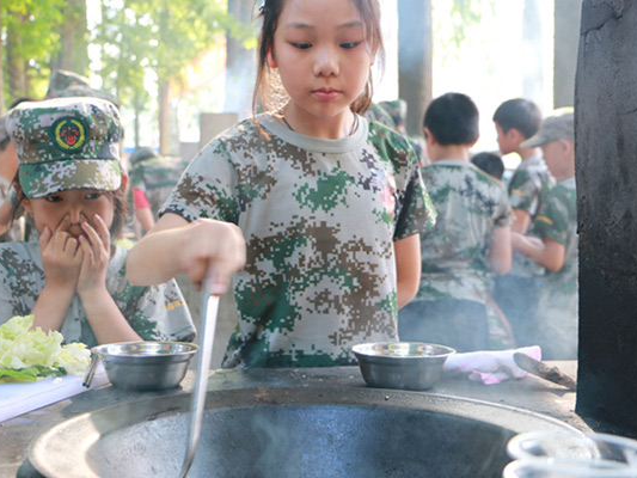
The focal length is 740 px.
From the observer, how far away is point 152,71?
75.0ft

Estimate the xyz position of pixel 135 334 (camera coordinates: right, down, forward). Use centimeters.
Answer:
(-71, 37, 287)

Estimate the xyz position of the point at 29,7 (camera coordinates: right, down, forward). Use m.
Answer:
(-5.22, -4.17, 13.42)

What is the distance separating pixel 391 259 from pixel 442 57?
1202 centimetres

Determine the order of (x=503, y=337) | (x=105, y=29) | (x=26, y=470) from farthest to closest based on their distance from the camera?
(x=105, y=29) > (x=503, y=337) > (x=26, y=470)

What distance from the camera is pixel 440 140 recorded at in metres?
4.81

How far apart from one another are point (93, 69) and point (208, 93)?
1289 inches

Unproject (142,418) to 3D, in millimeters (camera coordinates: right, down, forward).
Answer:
(-390, 399, 1650)

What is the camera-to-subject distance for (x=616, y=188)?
161 cm

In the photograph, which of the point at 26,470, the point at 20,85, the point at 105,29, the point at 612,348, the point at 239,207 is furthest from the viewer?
the point at 105,29

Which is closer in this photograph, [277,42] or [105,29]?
[277,42]

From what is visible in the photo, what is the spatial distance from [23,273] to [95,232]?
0.33m

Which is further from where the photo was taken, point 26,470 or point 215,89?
point 215,89

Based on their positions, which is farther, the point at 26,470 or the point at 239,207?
the point at 239,207

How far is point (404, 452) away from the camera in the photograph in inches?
67.6

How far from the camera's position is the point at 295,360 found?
7.67ft

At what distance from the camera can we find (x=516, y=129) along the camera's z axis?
19.9 ft

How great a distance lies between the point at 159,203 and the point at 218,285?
6.95 m

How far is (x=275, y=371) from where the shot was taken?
2184 mm

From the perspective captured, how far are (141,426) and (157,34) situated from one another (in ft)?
72.6

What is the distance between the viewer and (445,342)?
4675 millimetres

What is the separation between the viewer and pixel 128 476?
5.04 ft

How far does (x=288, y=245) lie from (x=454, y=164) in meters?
2.61
